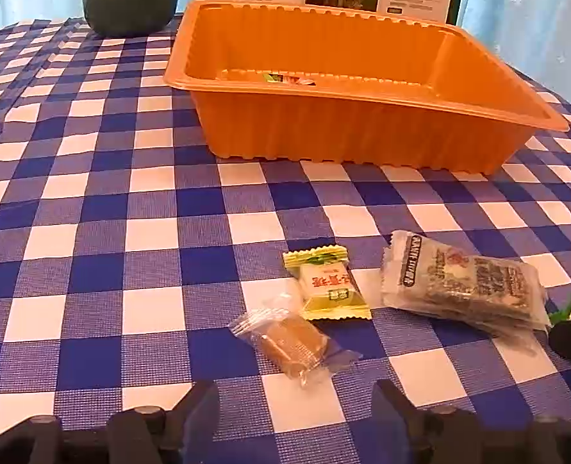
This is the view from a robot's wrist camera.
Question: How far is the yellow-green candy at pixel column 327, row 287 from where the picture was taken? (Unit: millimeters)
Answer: 218 mm.

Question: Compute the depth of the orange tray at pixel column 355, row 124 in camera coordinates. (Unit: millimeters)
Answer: 298 mm.

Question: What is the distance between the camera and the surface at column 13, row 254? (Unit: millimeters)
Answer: 229 mm.

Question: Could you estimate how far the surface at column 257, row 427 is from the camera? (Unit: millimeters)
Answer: 170 mm.

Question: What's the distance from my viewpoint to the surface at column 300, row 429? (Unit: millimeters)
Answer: 170 mm.

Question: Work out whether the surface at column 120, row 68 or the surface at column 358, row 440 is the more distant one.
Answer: The surface at column 120, row 68.

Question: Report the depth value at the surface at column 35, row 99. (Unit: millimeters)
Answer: 376 mm.

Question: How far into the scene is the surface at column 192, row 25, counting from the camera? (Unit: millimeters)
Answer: 346 mm.

